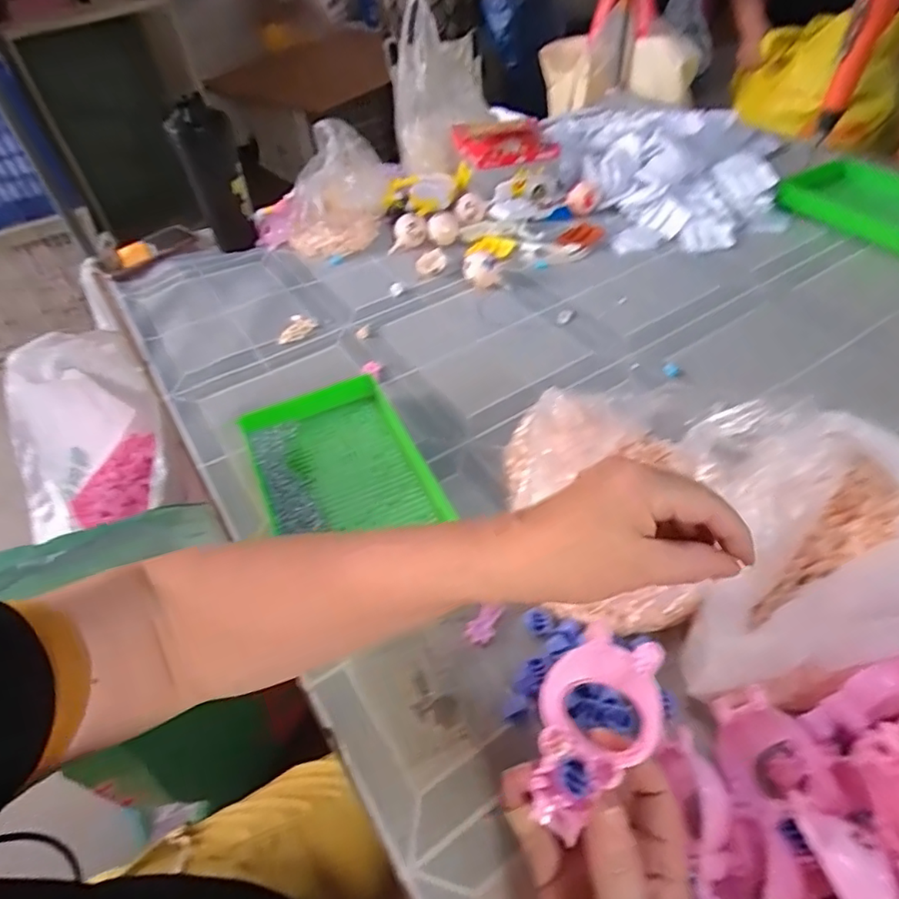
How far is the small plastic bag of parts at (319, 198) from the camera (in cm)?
87.8
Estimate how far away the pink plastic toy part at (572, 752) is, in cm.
30.1
